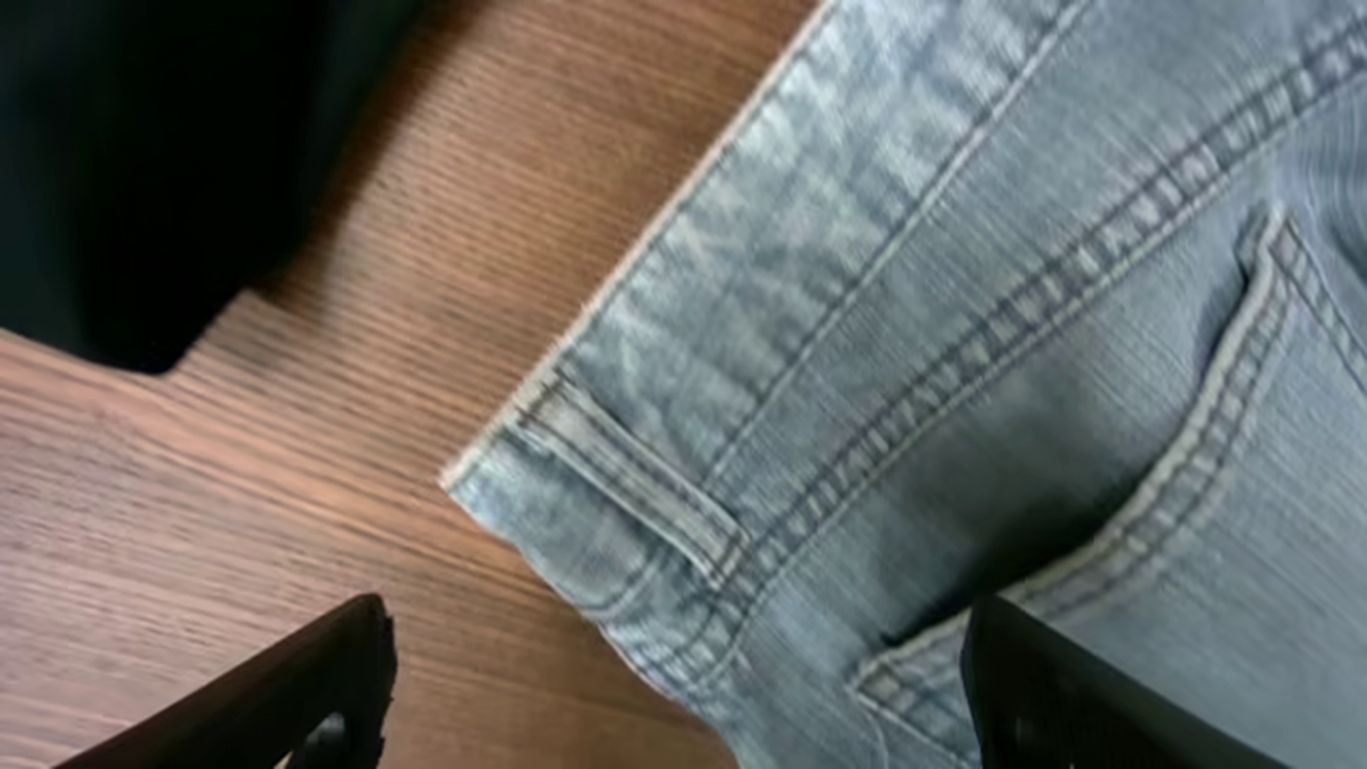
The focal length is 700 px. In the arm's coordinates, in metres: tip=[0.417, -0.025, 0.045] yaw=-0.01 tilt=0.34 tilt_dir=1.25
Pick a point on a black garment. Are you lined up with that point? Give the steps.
Black garment: at (182, 103)
Going straight down, the gripper lands at: (657, 530)
Offset right in the image ≈ -0.070 m
Offset up in the image ≈ 0.073 m
Image right, in the arm's axes = (cos(yaw), sin(yaw)) = (cos(-0.01), sin(-0.01)) = (1.000, -0.010)
Image up, in the arm's axes = (-sin(yaw), cos(yaw)) = (0.010, 1.000)
Move = offset right · image right + offset up · image up = -0.070 · (1.000, -0.010) + 0.073 · (0.010, 1.000) = (-0.069, 0.074) m
Goal = tip + move = (0.417, -0.025) + (-0.069, 0.074) = (0.348, 0.049) m
Distance to move = √((-0.069)² + 0.074²) = 0.101 m
Lined up (within 0.02 m)? 0.101 ≥ 0.02, so no
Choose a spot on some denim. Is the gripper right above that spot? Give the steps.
Denim: at (955, 366)
Going straight down, the gripper lands at: (657, 530)
Offset right in the image ≈ 0.057 m
Offset up in the image ≈ 0.033 m
Image right, in the arm's axes = (cos(yaw), sin(yaw)) = (cos(-0.01), sin(-0.01)) = (1.000, -0.010)
Image up, in the arm's axes = (-sin(yaw), cos(yaw)) = (0.010, 1.000)
Move = offset right · image right + offset up · image up = 0.057 · (1.000, -0.010) + 0.033 · (0.010, 1.000) = (0.057, 0.032) m
Goal = tip + move = (0.417, -0.025) + (0.057, 0.032) = (0.474, 0.007) m
Distance to move = √(0.057² + 0.032²) = 0.065 m
Lined up (within 0.02 m)? 0.065 ≥ 0.02, so no
